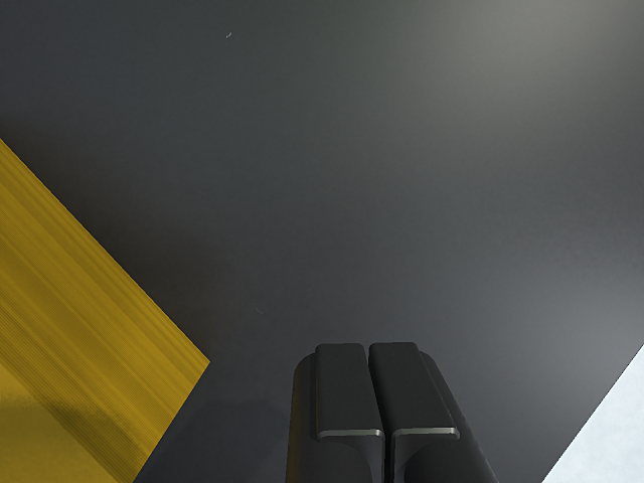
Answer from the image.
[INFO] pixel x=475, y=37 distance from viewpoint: 13.7 cm
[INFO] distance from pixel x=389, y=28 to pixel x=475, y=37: 2.7 cm
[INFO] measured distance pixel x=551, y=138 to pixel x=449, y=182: 3.6 cm
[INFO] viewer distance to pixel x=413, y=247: 13.9 cm
